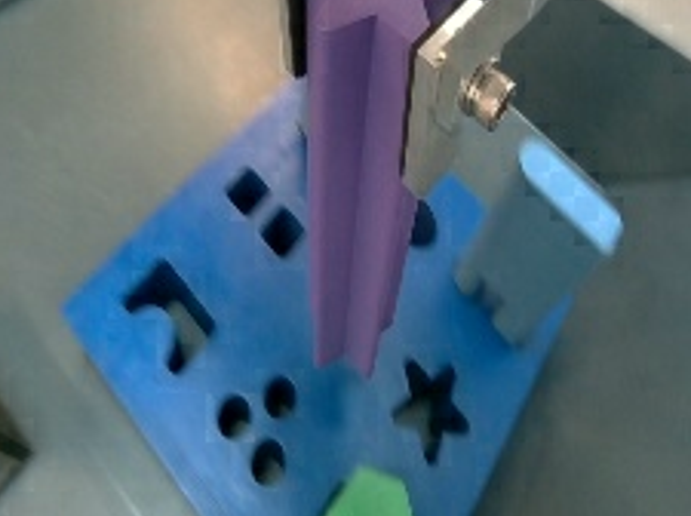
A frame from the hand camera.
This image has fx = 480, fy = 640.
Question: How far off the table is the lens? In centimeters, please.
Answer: 32.8 cm

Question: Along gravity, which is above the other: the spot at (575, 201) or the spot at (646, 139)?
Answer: the spot at (575, 201)

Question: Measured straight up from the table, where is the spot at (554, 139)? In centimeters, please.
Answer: 0.0 cm

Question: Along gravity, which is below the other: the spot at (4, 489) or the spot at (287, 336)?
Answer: the spot at (4, 489)

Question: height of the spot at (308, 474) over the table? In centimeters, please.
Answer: 5.0 cm

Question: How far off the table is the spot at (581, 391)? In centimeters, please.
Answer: 4.0 cm

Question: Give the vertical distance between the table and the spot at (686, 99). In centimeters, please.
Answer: 8.3 cm

